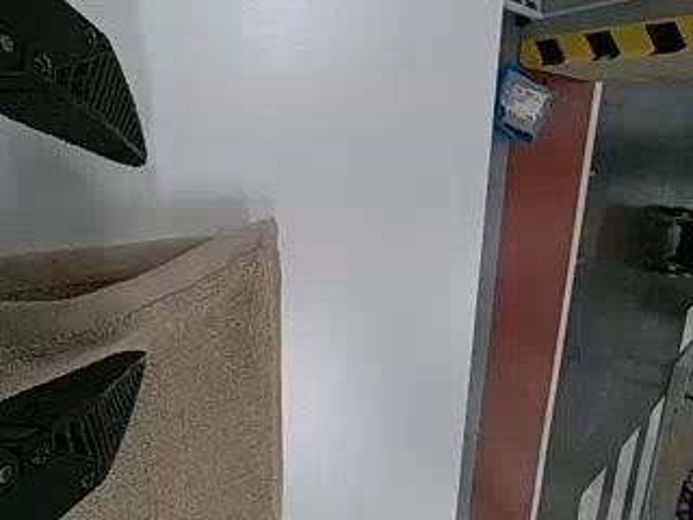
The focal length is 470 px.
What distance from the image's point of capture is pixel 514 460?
2819 millimetres

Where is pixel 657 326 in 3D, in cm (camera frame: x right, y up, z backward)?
(294.2, -62.8, -458.8)

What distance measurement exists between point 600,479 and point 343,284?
15.861 feet

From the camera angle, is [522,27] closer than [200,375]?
No

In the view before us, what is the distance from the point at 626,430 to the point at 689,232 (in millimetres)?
1900

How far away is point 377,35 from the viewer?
284 mm

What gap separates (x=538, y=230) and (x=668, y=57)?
922 mm

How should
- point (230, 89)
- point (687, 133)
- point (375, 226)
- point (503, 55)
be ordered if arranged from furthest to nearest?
point (687, 133) → point (503, 55) → point (375, 226) → point (230, 89)

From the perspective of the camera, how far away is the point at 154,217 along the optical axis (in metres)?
0.214

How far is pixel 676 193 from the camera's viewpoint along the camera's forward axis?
4.188 m

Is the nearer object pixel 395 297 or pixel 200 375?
pixel 200 375

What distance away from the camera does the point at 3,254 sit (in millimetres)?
176

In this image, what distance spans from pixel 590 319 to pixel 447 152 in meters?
3.314

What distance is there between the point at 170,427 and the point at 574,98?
2.708 meters

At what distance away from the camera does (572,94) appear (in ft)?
7.931

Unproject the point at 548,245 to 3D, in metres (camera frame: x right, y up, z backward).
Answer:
(1.085, 0.076, -2.581)

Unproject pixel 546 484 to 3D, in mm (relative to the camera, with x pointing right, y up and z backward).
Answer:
(1364, -1534, -3268)

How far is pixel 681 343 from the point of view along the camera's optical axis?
5.531 metres

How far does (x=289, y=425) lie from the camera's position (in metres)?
0.304

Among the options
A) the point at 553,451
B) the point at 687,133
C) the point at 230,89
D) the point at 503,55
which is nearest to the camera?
the point at 230,89

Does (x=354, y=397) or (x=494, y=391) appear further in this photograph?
(x=494, y=391)

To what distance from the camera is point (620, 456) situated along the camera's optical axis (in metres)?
4.495

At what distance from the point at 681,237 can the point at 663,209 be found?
305mm
